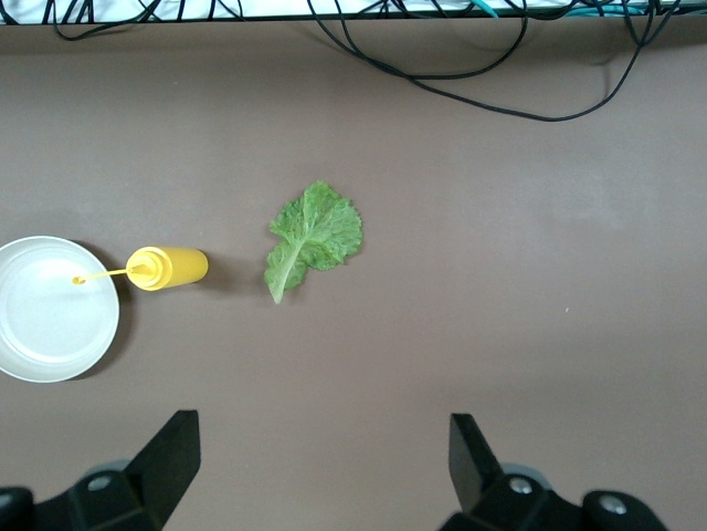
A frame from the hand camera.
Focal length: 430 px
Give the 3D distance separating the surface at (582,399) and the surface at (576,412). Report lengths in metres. Estimated: 0.020 metres.
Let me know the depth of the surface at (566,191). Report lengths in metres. It's 0.615 metres away.
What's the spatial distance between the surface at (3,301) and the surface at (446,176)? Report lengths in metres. Best guess: 0.642 metres.
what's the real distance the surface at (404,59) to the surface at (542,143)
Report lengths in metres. Somewhere around 0.232 metres.
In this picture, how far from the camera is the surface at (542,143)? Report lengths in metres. Maybe 0.613 metres.
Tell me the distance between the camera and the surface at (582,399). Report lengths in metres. Somewhere near 0.621 metres.
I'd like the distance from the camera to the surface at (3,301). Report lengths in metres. Approximately 0.585 metres.
